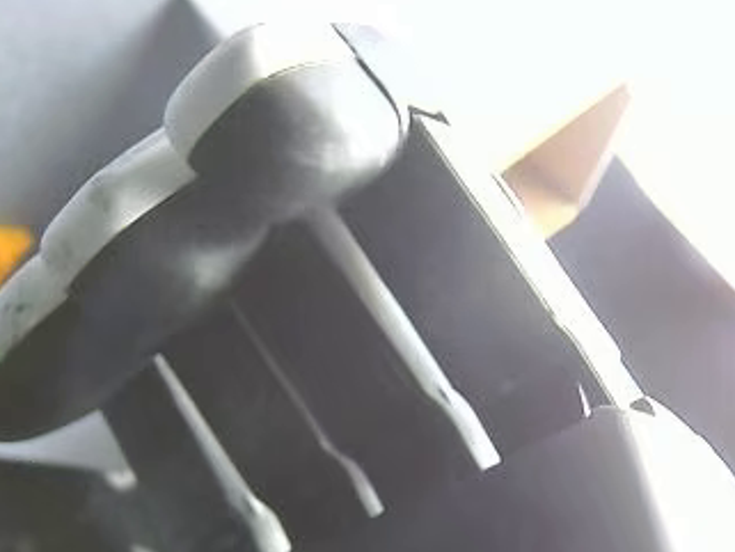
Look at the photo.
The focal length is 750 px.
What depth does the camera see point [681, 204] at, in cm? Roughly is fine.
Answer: About 66 cm from the camera.
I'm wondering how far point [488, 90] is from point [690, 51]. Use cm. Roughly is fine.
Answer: Somewhere around 28 cm.
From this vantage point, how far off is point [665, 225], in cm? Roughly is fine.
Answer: I'd estimate 69 cm.
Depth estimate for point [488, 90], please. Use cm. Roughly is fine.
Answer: 35 cm from the camera.
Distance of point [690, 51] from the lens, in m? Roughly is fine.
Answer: 0.57 m or so.
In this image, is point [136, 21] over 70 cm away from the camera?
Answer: no
